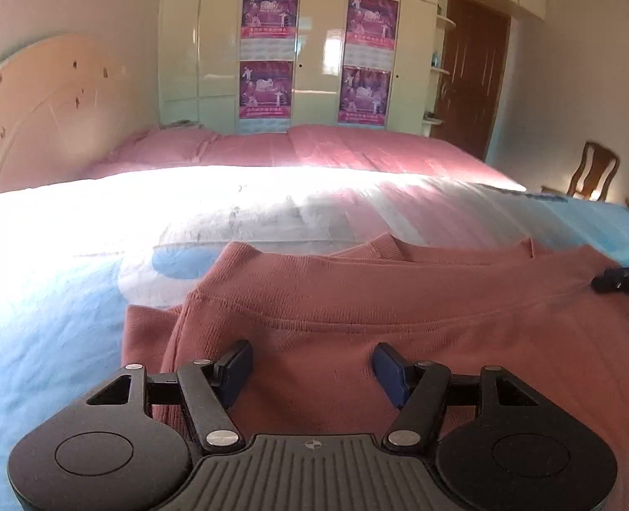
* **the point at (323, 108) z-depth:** 2.2 meters
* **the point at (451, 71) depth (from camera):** 2.6 meters
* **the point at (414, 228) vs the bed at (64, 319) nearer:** The bed at (64, 319)
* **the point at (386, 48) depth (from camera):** 2.0 meters
